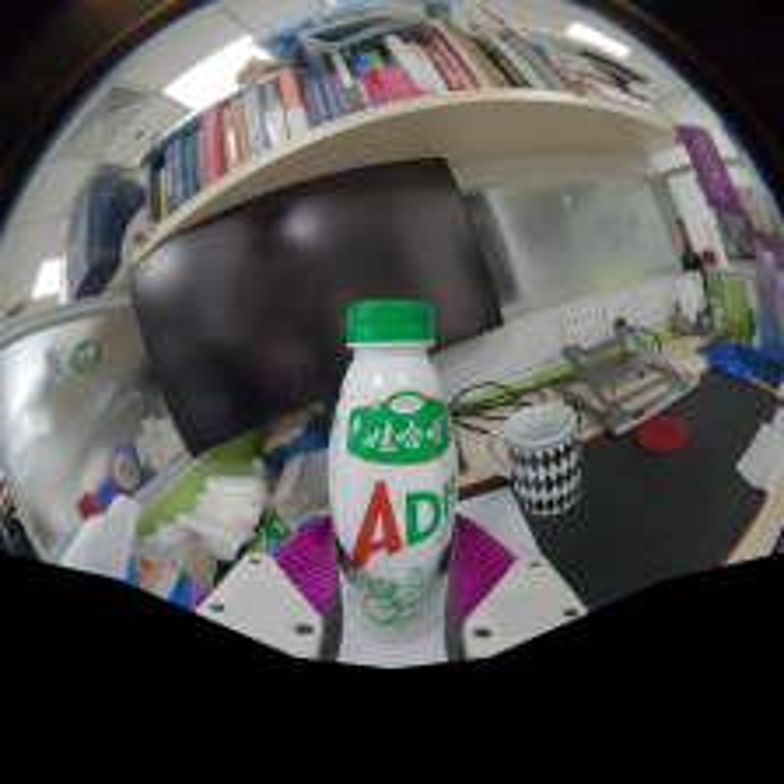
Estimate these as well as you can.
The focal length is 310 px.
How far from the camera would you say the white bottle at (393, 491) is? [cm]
9.8 centimetres, roughly.
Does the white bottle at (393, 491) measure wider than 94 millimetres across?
No
